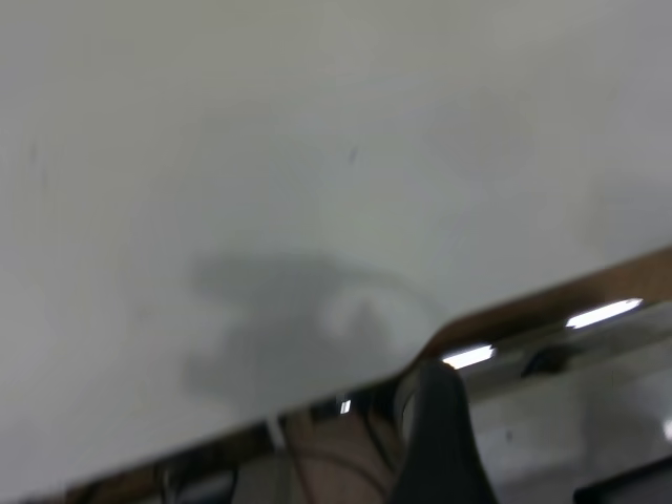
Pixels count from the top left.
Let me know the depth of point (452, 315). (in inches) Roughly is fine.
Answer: 18
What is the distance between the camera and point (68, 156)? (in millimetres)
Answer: 433
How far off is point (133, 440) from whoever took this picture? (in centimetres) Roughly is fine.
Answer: 44
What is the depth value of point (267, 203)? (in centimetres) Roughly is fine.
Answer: 44
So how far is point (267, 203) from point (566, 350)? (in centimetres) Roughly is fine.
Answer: 60
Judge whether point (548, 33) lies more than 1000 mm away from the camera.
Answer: nope
